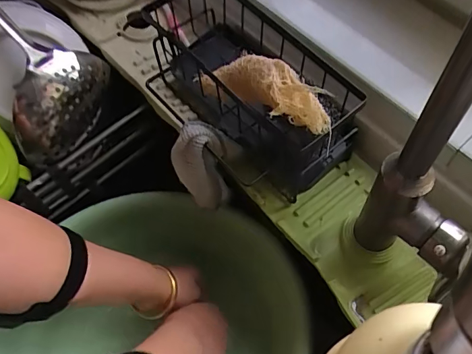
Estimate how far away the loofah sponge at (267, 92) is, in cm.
38.0
